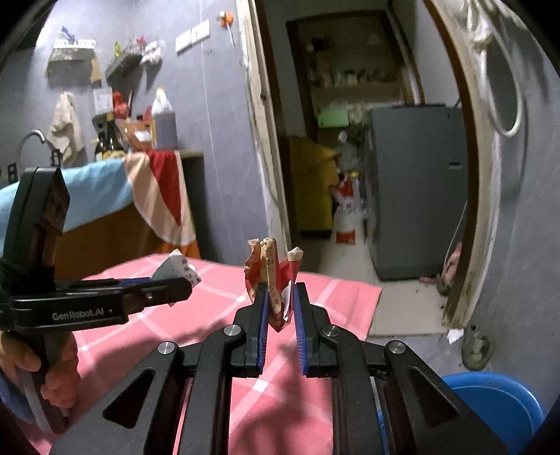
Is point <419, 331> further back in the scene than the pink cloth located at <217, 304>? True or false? True
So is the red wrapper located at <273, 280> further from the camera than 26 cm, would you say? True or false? False
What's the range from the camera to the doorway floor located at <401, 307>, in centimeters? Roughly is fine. It's roughly 81 cm from the lens.
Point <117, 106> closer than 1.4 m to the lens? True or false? True
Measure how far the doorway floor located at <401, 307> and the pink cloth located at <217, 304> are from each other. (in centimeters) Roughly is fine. ~87 cm
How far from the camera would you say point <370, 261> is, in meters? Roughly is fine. Somewhere near 1.23 m.
